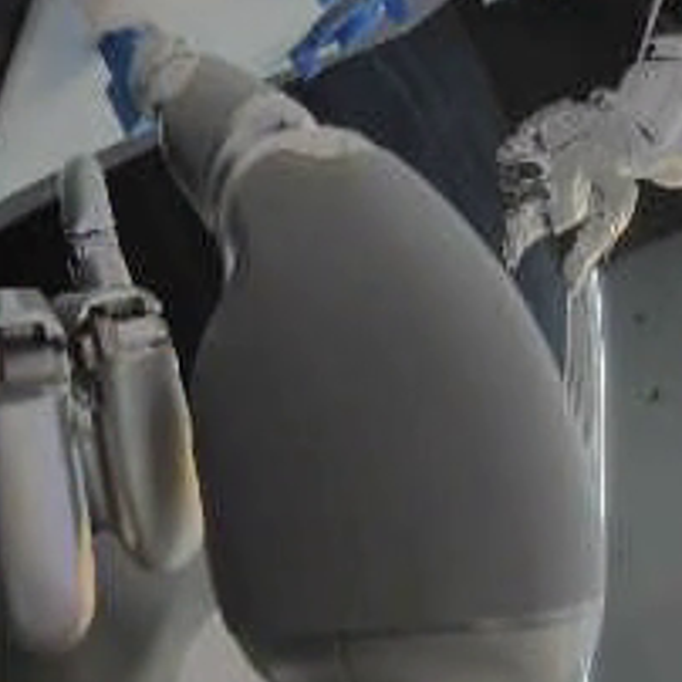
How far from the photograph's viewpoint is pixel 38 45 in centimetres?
8.5

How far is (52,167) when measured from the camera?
6.47 inches

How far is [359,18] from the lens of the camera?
25.7cm

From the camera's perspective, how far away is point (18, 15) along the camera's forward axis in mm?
78

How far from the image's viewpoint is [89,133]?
0.528 feet

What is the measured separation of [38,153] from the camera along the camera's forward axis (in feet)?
0.462

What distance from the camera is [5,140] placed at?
11.2 cm

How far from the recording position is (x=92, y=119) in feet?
0.504
